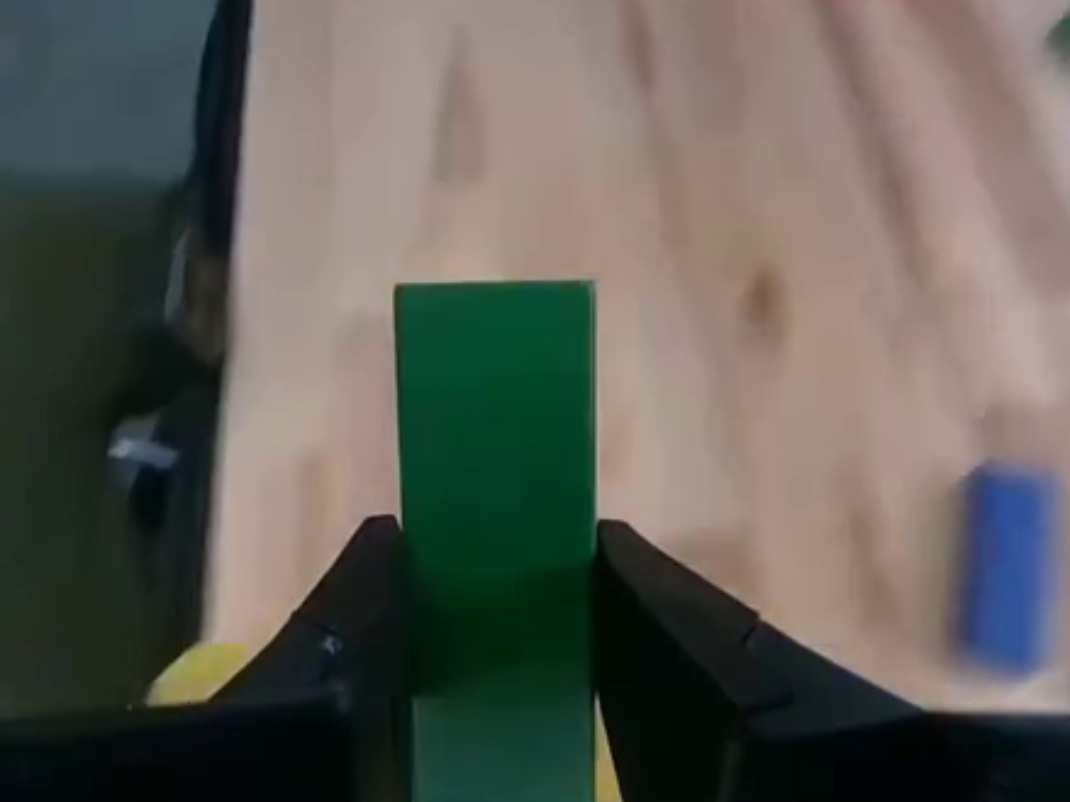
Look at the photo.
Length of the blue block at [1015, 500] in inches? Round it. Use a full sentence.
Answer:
Physically, the blue block at [1015, 500] is about 3 in in length.
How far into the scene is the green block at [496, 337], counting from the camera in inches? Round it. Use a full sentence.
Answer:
Measured from the camera, the green block at [496, 337] is 3 in away.
